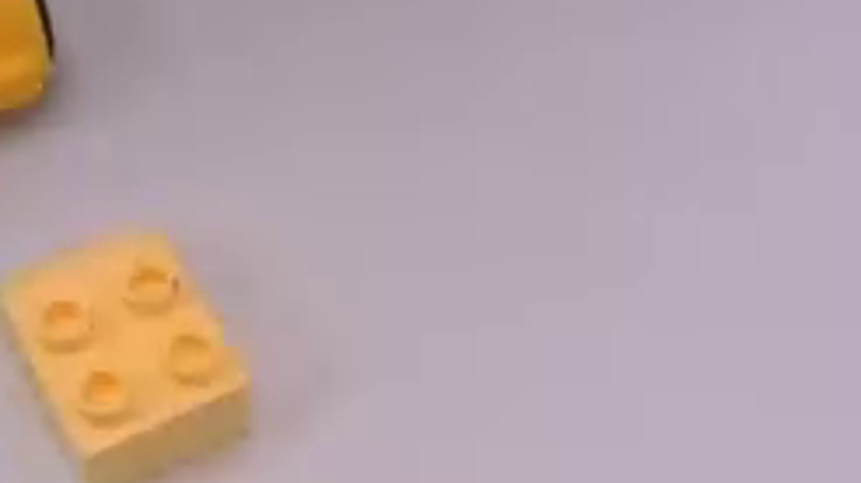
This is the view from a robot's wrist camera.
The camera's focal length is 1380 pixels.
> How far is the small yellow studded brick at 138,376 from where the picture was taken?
About 23.6 centimetres from the camera.
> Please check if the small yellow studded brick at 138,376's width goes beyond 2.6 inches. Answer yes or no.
No
